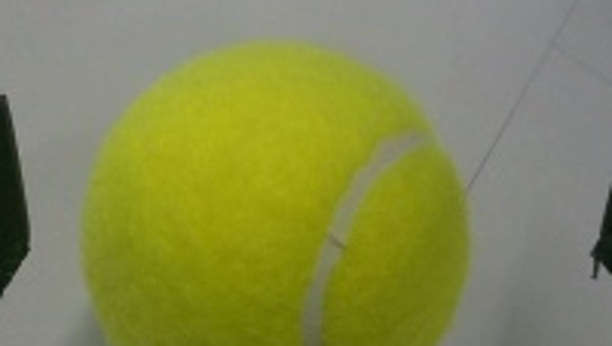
**Along the viewing direction, how far away is the surface at (298, 249)? Report lengths in cm. Digits only.**
8.6

**How far is the surface at (117, 7) from me, looking through this camera? Report lengths in cm. Digits only.**
16.2

**Tell me the distance from the viewpoint to the surface at (255, 19). Report lengths in cm. Digits only.**
16.8

**The bright yellow-green felt tennis ball seen at (279, 234) and the surface at (298, 249): distance? Report lengths in cm. Digits only.**
0.3

**How far away does the bright yellow-green felt tennis ball seen at (279, 234) sit from the point where this was shot? Report lengths in cm. Digits only.**
8.6

**How far is the surface at (255, 19) away from the surface at (475, 191)? Report lengths in cm. Digits only.**
6.9

**Depth to the surface at (292, 75), please. Report lengths in cm. Digits only.**
9.9

